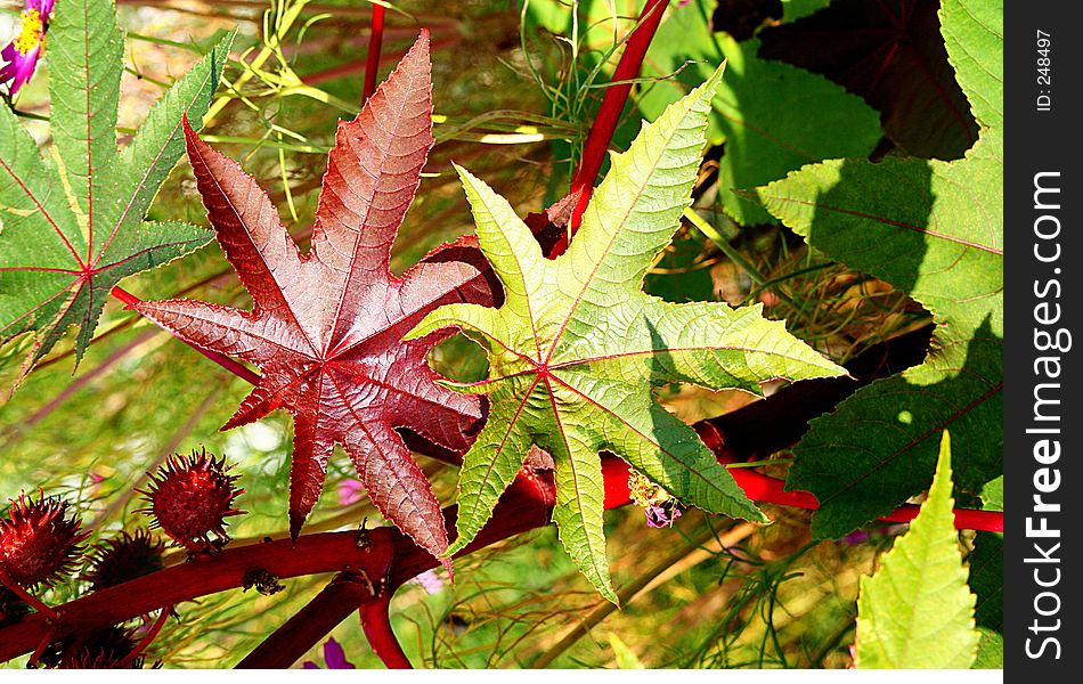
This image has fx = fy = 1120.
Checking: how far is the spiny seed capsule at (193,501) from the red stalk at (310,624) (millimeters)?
approx. 50 mm
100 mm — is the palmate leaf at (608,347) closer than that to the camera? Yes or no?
no
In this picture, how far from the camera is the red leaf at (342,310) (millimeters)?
approx. 306 mm
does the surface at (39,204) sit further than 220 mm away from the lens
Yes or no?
yes
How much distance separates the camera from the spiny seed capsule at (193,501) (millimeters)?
approx. 302 mm
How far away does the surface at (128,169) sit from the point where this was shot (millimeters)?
approx. 318 mm
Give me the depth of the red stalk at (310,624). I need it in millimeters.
approx. 319 mm
